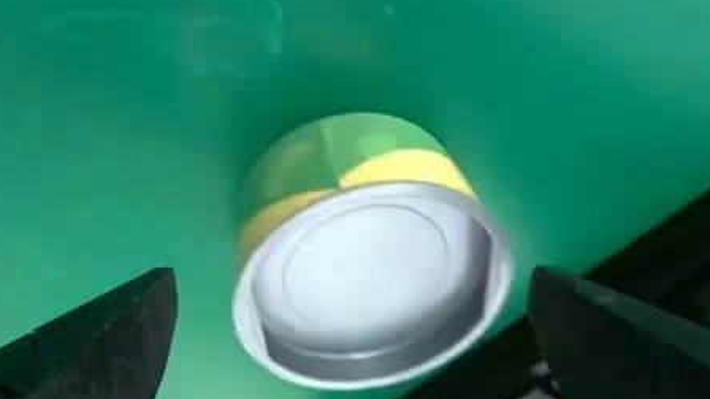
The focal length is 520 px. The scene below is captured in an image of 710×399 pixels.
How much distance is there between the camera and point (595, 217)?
165 millimetres

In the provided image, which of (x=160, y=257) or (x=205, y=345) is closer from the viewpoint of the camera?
(x=160, y=257)

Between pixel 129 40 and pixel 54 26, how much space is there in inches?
0.61

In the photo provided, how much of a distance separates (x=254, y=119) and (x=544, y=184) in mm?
85

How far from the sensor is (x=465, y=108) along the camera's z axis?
135 mm

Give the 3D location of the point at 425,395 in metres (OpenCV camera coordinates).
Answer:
(0.027, 0.076, 0.203)

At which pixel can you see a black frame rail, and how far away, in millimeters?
(701,227), 166 millimeters

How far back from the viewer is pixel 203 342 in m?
0.171

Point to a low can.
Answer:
[366,274]

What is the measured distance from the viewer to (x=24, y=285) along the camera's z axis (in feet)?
0.478

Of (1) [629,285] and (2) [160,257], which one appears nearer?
(2) [160,257]

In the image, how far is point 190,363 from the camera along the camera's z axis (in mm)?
177

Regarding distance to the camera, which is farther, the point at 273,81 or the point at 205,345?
the point at 205,345

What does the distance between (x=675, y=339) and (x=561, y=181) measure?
83mm

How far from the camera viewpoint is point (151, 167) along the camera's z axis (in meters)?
0.129

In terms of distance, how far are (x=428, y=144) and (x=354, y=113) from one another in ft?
0.065

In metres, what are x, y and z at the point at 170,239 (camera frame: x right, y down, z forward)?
(-0.053, 0.011, 0.143)

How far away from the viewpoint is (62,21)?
0.347 ft

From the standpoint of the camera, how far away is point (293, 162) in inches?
4.59
